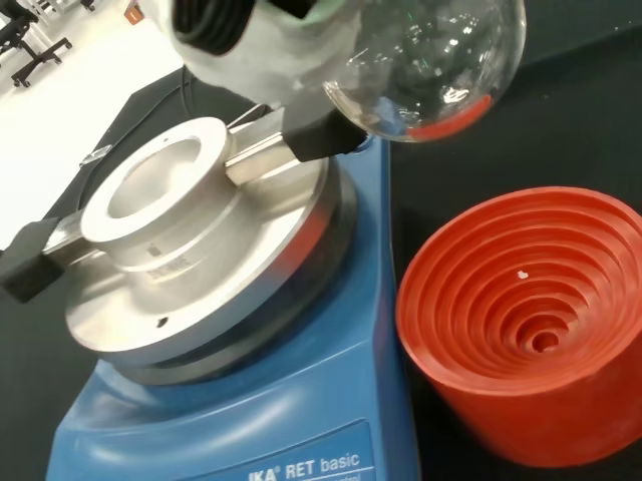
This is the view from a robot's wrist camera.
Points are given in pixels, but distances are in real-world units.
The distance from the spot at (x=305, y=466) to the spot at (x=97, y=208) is 148 millimetres.
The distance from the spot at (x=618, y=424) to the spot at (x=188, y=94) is 621 millimetres.
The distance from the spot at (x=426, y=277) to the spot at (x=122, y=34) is 5475 millimetres.
